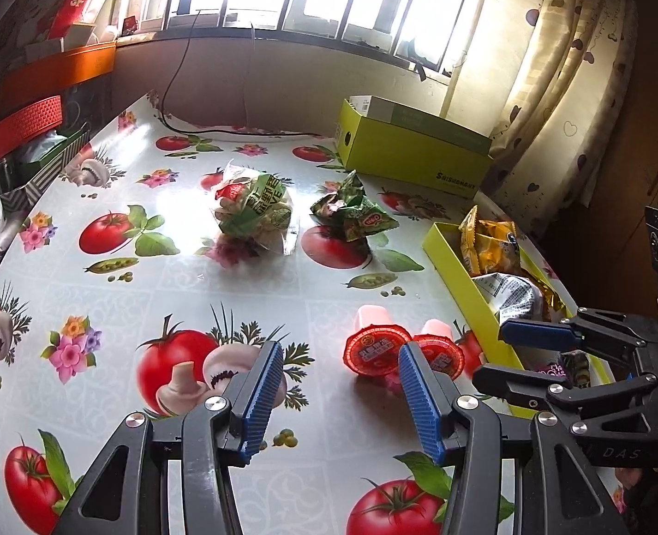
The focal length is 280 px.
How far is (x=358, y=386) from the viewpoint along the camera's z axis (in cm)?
18.3

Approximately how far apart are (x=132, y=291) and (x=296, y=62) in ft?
1.986

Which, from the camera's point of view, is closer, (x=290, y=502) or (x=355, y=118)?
(x=290, y=502)

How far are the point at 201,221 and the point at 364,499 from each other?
28.0cm

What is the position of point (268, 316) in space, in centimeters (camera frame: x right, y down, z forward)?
(-4.6, 3.7, 20.9)

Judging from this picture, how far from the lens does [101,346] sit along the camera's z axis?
0.150 meters

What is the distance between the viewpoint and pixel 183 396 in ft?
0.485

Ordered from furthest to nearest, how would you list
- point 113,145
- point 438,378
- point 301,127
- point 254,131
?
point 301,127
point 254,131
point 113,145
point 438,378

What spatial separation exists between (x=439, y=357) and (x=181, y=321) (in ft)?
0.609

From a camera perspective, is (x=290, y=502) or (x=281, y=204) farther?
(x=281, y=204)

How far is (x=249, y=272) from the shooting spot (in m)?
0.238

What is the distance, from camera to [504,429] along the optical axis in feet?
0.204

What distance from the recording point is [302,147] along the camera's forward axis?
49.0 cm

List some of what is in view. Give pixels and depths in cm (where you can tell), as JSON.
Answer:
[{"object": "box", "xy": [414, 156], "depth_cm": 43.4}, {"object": "shallow tray", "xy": [456, 271], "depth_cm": 26.6}, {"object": "tablecloth", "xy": [123, 299], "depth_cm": 18.3}, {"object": "clear bag", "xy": [255, 211]}, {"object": "crumpled snack packet", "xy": [352, 209], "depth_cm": 28.6}]

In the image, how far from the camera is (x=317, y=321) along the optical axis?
216 millimetres

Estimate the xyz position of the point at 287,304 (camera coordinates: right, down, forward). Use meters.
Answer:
(-0.033, 0.029, 0.222)

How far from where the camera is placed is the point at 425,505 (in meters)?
0.124

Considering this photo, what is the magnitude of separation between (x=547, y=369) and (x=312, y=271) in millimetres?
236
